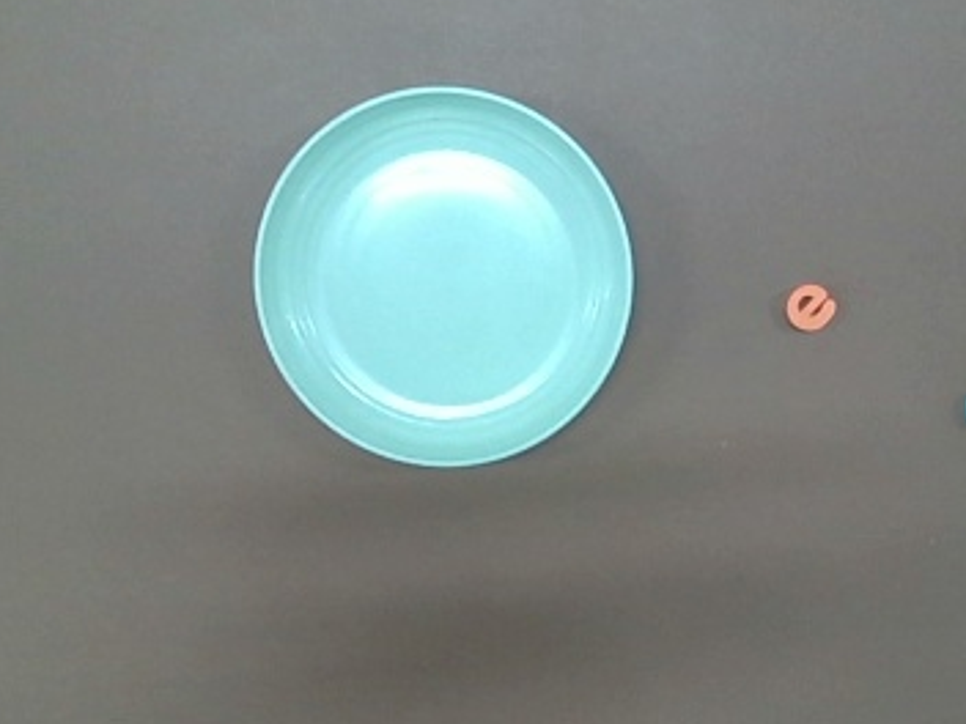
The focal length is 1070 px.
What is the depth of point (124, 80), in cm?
55.7
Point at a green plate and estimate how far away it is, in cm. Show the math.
Pixel: (445, 245)
Endpoints: (444, 89), (444, 464)
Size in the image = 464 - 89 = 375 px
Actual size: about 19.6 cm
Distance = focal length * actual size / size in the image = 1070 * 19.6 / 375 = 55.9 cm
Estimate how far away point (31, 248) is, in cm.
57.1
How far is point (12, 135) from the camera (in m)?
0.560
